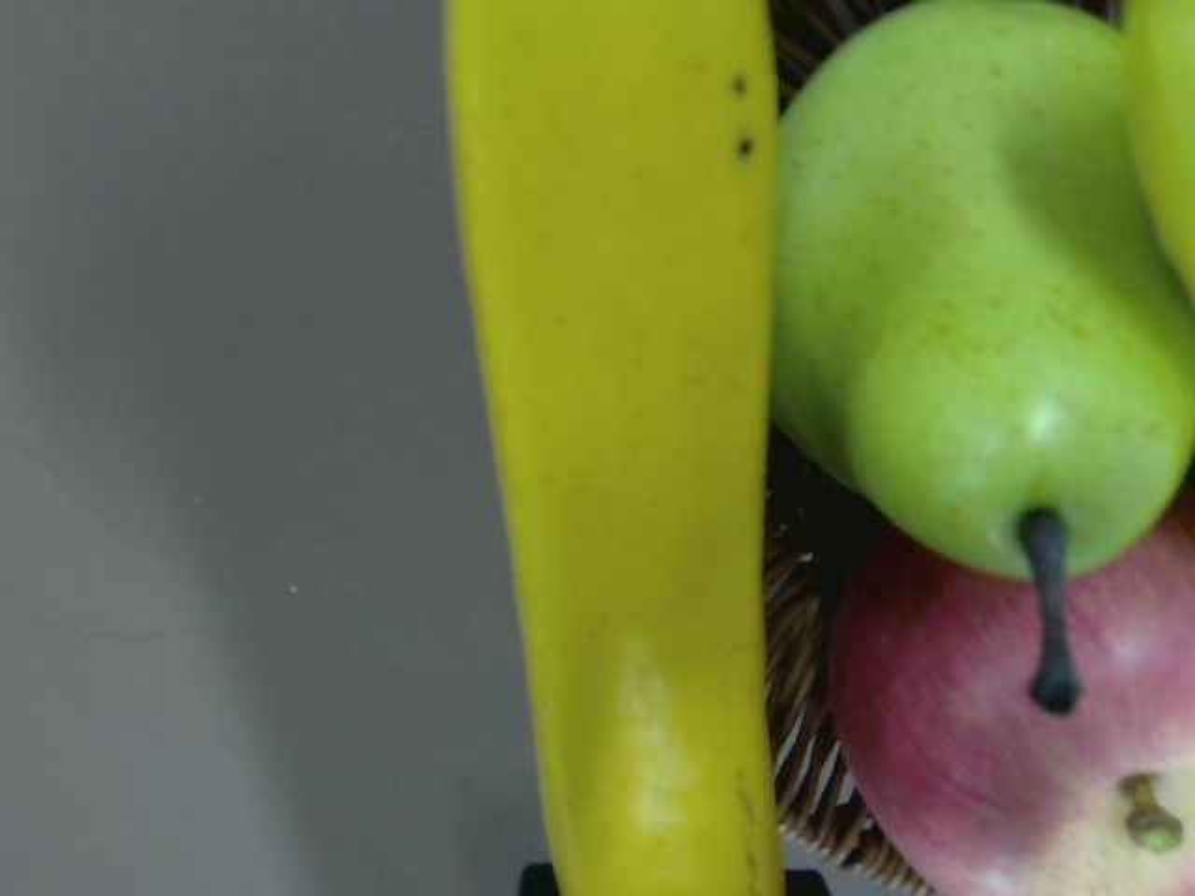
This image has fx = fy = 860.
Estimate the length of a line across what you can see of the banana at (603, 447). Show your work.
Physical size ≈ 3.4 cm
Edges: (496, 448), (765, 446)
Apparent size = sqrt((765 - 496)^2 + (448 - 446)^2) = 269 px
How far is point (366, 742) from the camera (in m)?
0.237
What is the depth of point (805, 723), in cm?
19.4
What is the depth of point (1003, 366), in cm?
9.3
